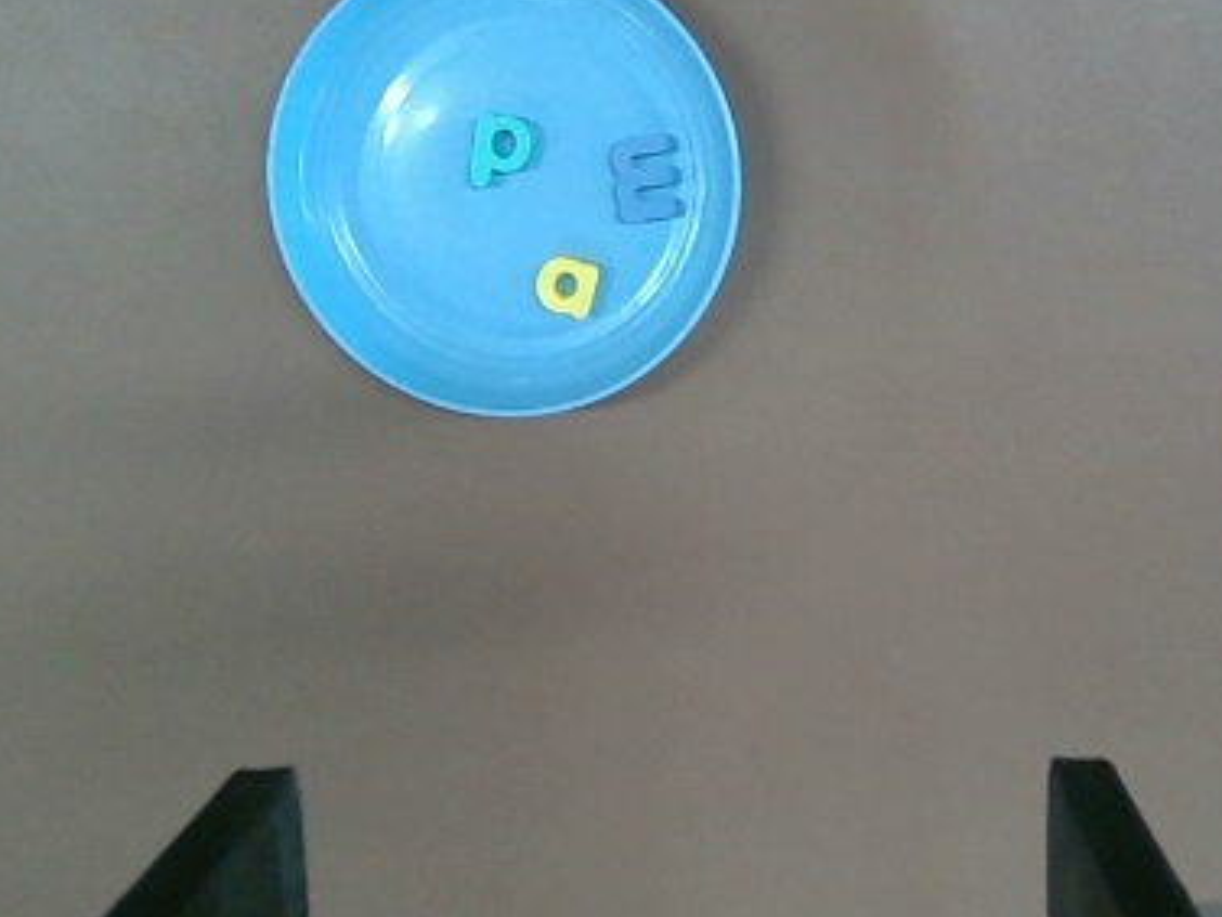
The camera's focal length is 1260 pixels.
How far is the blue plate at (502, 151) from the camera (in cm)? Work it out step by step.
Physical size ≈ 19.6 cm
Opposite edges: (271, 178), (739, 178)
Size in pixels = 739 - 271 = 468 px
Distance from the camera = focal length * physical size / size in pixels = 1260 * 19.6 / 468 = 52.8 cm
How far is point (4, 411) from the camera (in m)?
0.569
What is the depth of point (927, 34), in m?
0.535
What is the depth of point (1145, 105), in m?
0.536
